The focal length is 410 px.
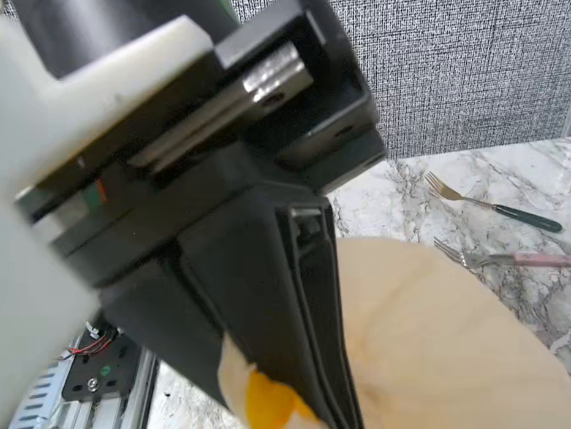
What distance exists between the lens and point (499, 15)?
666 mm

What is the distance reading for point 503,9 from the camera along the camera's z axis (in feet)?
2.17

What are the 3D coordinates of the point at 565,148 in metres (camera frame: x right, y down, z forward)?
(0.495, -0.107, 0.697)

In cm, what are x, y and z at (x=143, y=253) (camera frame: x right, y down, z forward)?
(-3.2, 0.8, 9.6)

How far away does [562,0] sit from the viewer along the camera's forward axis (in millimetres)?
655

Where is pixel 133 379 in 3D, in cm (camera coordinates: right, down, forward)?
(-16.7, 17.1, 46.4)

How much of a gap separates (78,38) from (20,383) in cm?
8.5

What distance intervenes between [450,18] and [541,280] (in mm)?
418

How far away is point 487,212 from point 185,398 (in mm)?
476

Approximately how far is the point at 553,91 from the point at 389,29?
1.137ft

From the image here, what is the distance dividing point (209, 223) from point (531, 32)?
2.598 ft

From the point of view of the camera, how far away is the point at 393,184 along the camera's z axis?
2.237 feet

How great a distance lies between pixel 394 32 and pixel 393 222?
30.1 cm

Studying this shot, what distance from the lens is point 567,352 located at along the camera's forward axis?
0.42 metres

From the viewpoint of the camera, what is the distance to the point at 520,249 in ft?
1.76

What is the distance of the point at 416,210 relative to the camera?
627mm

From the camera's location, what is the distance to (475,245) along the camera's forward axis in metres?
0.55

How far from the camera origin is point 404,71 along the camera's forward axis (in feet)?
2.36
